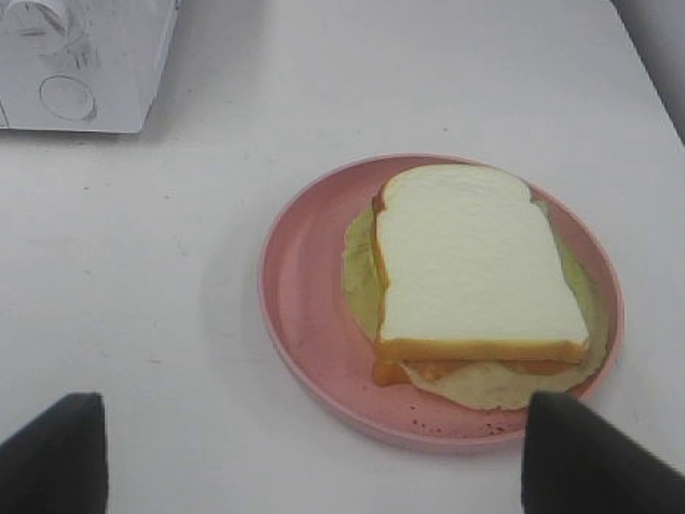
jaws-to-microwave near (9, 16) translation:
left by 17.2 centimeters; up by 4.7 centimeters; forward by 35.8 centimeters
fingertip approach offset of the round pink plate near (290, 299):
30.4 centimeters
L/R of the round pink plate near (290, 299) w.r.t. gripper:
left
